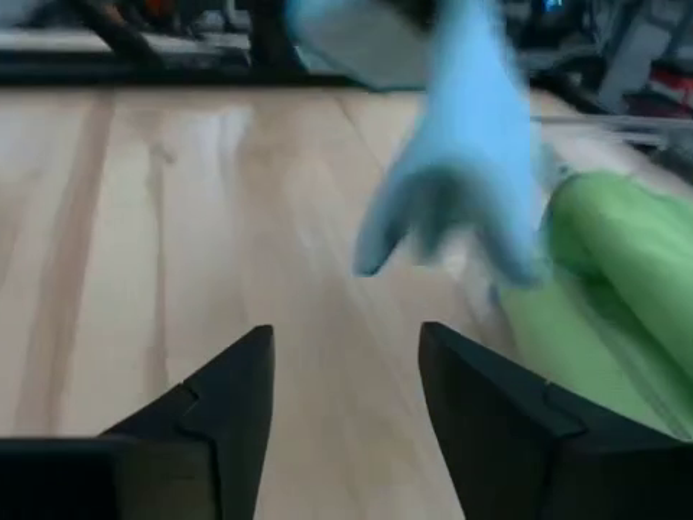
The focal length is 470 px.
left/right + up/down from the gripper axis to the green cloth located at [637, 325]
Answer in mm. right 151 millimeters, down 51 millimeters
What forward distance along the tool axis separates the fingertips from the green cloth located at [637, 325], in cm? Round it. 10 centimeters
